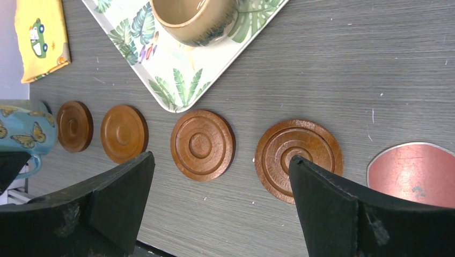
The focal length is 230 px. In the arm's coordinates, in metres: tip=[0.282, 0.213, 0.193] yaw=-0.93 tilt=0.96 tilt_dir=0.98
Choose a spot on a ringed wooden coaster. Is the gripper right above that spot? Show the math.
Ringed wooden coaster: pixel (298, 136)
Going straight down, the gripper lands at: (278, 146)
Offset right in the image ≈ 0.025 m
Offset up in the image ≈ 0.012 m
Image right, in the arm's axes = (cos(yaw), sin(yaw)) = (cos(-0.93), sin(-0.93)) = (0.598, -0.802)
Image up, in the arm's axes = (-sin(yaw), cos(yaw)) = (0.802, 0.598)
Move = offset right × image right + offset up × image up = 0.025 × (0.598, -0.802) + 0.012 × (0.802, 0.598) = (0.025, -0.013) m
Goal = tip + move = (0.282, 0.213) + (0.025, -0.013) = (0.307, 0.200) m
Length of the move = √(0.025² + (-0.013)²) = 0.028 m
Lined up (within 0.02 m)? 0.028 ≥ 0.02, so no
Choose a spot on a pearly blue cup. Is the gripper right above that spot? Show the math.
Pearly blue cup: pixel (27, 126)
Going straight down, the gripper lands at: (278, 146)
Offset right in the image ≈ -0.389 m
Offset up in the image ≈ 0.029 m
Image right, in the arm's axes = (cos(yaw), sin(yaw)) = (cos(-0.93), sin(-0.93)) = (0.598, -0.802)
Image up, in the arm's axes = (-sin(yaw), cos(yaw)) = (0.802, 0.598)
Move = offset right × image right + offset up × image up = -0.389 × (0.598, -0.802) + 0.029 × (0.802, 0.598) = (-0.209, 0.329) m
Goal = tip + move = (0.282, 0.213) + (-0.209, 0.329) = (0.073, 0.542) m
Length of the move = √((-0.209)² + 0.329²) = 0.390 m
Lined up (within 0.02 m)? 0.390 ≥ 0.02, so no
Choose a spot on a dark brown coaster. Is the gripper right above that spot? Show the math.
Dark brown coaster: pixel (124, 126)
Going straight down, the gripper lands at: (278, 146)
Offset right in the image ≈ -0.280 m
Offset up in the image ≈ 0.031 m
Image right, in the arm's axes = (cos(yaw), sin(yaw)) = (cos(-0.93), sin(-0.93)) = (0.598, -0.802)
Image up, in the arm's axes = (-sin(yaw), cos(yaw)) = (0.802, 0.598)
Move = offset right × image right + offset up × image up = -0.280 × (0.598, -0.802) + 0.031 × (0.802, 0.598) = (-0.143, 0.243) m
Goal = tip + move = (0.282, 0.213) + (-0.143, 0.243) = (0.139, 0.456) m
Length of the move = √((-0.143)² + 0.243²) = 0.282 m
Lined up (within 0.02 m)? 0.282 ≥ 0.02, so no
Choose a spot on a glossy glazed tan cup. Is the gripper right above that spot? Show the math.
Glossy glazed tan cup: pixel (198, 21)
Going straight down, the gripper lands at: (278, 146)
Offset right in the image ≈ -0.068 m
Offset up in the image ≈ 0.142 m
Image right, in the arm's axes = (cos(yaw), sin(yaw)) = (cos(-0.93), sin(-0.93)) = (0.598, -0.802)
Image up, in the arm's axes = (-sin(yaw), cos(yaw)) = (0.802, 0.598)
Move = offset right × image right + offset up × image up = -0.068 × (0.598, -0.802) + 0.142 × (0.802, 0.598) = (0.073, 0.139) m
Goal = tip + move = (0.282, 0.213) + (0.073, 0.139) = (0.355, 0.352) m
Length of the move = √(0.073² + 0.139²) = 0.157 m
Lined up (within 0.02 m)? 0.157 ≥ 0.02, so no
